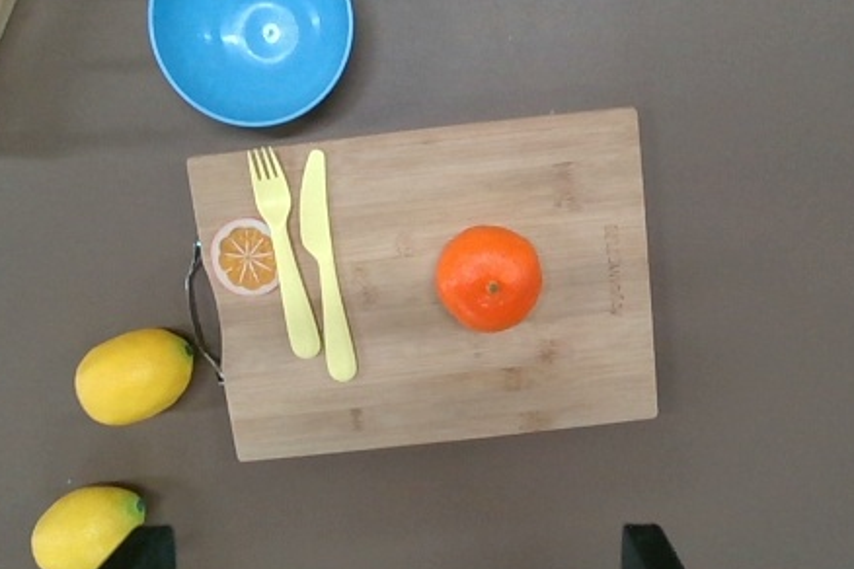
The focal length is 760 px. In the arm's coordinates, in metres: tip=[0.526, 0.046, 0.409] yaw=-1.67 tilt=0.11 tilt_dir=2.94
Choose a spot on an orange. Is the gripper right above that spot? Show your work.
Orange: at (490, 277)
Where the gripper would land: (441, 231)
Gap right in the picture ≈ 0.033 m
Gap up in the picture ≈ -0.023 m
Picture right, in the arm's axes = (cos(yaw), sin(yaw)) = (cos(-1.67), sin(-1.67)) = (-0.099, -0.995)
Picture up, in the arm's axes = (-sin(yaw), cos(yaw)) = (0.995, -0.099)
Move = gap right × picture right + gap up × picture up = 0.033 × (-0.099, -0.995) + (-0.023) × (0.995, -0.099) = (-0.026, -0.031) m
Goal = tip + move = (0.526, 0.046) + (-0.026, -0.031) = (0.500, 0.015) m
Length of the move = √((-0.026)² + (-0.031)²) = 0.040 m
Lined up (within 0.02 m)? 0.040 ≥ 0.02, so no
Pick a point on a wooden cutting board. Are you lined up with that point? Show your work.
Wooden cutting board: at (578, 345)
Where the gripper would land: (441, 231)
Gap right in the picture ≈ 0.102 m
Gap up in the picture ≈ -0.090 m
Picture right, in the arm's axes = (cos(yaw), sin(yaw)) = (cos(-1.67), sin(-1.67)) = (-0.099, -0.995)
Picture up, in the arm's axes = (-sin(yaw), cos(yaw)) = (0.995, -0.099)
Move = gap right × picture right + gap up × picture up = 0.102 × (-0.099, -0.995) + (-0.090) × (0.995, -0.099) = (-0.100, -0.093) m
Goal = tip + move = (0.526, 0.046) + (-0.100, -0.093) = (0.426, -0.047) m
Length of the move = √((-0.100)² + (-0.093)²) = 0.137 m
Lined up (within 0.02 m)? 0.137 ≥ 0.02, so no
